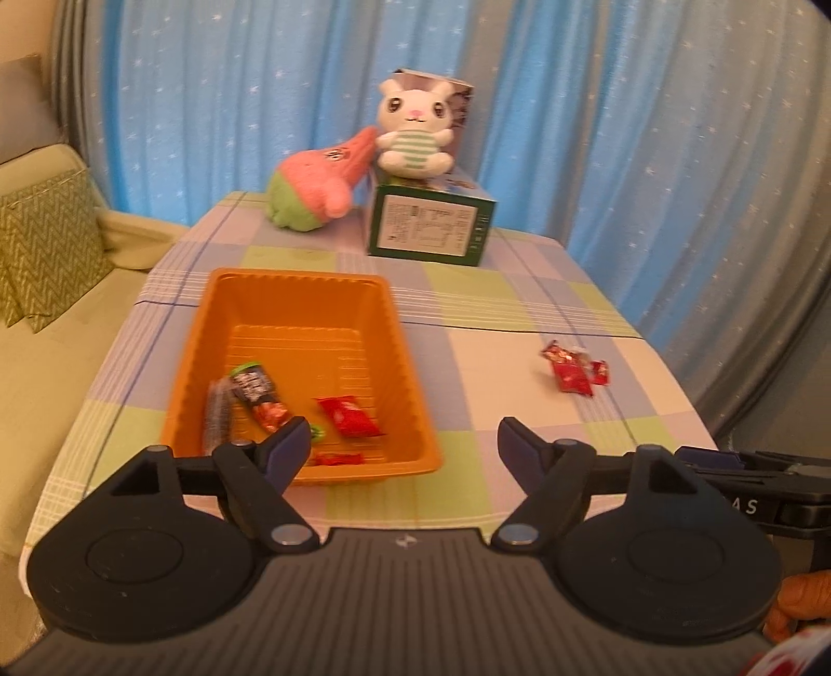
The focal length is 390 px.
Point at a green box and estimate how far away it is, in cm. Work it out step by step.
Pixel: (437, 219)
Endpoints: (367, 207), (491, 220)
Apparent span = sqrt((491 - 367)^2 + (220 - 207)^2) = 125 px
True span ≈ 21.0 cm
Depth = focal length * true span / apparent span = 390 * 21.0 / 125 = 65.5 cm
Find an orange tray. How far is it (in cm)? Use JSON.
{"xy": [324, 334], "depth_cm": 46.4}
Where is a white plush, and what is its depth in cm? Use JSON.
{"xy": [416, 118], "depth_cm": 55.6}
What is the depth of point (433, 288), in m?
0.59
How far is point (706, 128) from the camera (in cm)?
68.1
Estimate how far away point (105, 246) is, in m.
0.98
